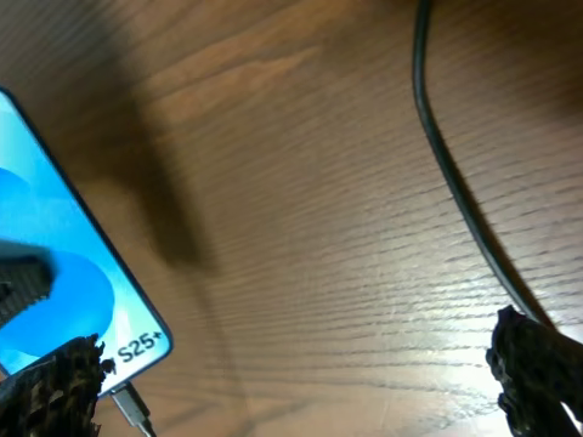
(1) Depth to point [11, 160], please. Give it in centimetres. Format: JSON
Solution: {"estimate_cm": 16.5}
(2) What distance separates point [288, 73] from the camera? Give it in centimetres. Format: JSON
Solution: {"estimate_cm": 18.8}
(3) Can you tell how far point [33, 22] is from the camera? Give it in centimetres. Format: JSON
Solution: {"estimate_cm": 25.8}
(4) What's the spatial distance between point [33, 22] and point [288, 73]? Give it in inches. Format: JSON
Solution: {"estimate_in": 7.8}
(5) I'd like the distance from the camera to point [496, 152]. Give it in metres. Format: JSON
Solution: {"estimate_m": 0.157}
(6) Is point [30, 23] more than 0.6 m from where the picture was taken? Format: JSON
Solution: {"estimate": false}
